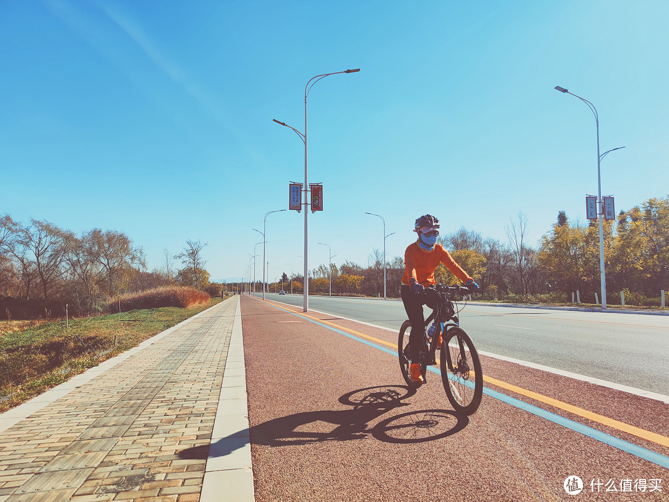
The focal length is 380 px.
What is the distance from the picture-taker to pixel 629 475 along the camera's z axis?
97.8 inches

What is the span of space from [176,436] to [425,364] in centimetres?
262

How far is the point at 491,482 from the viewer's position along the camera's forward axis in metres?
2.44

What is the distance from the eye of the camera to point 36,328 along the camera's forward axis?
20688mm

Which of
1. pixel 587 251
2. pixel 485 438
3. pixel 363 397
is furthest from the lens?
pixel 587 251

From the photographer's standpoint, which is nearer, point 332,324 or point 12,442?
point 12,442

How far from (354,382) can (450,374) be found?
5.19ft

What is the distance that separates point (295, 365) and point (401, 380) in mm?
2022

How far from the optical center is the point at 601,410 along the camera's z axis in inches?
148

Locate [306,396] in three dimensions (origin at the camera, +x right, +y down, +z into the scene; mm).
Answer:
(-333, 1722, 4527)

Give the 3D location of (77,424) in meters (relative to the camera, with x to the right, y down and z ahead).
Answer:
(-2.47, 1.66, 3.69)

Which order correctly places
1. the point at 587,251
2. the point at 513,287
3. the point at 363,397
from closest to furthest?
the point at 363,397 → the point at 587,251 → the point at 513,287

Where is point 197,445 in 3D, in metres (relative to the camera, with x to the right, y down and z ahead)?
(-1.13, 1.60, 3.15)

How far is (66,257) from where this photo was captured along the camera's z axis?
1709 inches

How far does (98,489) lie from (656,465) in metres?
3.67

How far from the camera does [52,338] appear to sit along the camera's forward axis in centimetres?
1206

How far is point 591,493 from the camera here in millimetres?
2305

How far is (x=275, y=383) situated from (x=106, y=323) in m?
12.8

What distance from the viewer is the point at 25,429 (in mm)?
3564

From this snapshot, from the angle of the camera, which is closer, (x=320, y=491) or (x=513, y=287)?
(x=320, y=491)

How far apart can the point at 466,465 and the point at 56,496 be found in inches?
104

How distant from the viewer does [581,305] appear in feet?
90.2

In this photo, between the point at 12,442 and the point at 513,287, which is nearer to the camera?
the point at 12,442
